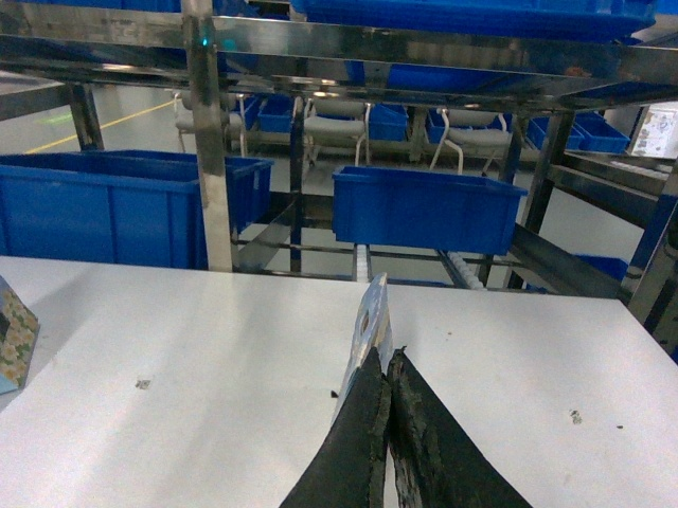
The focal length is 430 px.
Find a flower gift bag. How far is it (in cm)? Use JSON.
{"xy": [19, 325], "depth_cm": 48.3}
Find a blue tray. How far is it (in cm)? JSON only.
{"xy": [385, 206], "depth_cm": 104.4}
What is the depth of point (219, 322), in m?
0.558
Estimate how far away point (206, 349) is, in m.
0.509
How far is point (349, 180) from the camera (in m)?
1.024
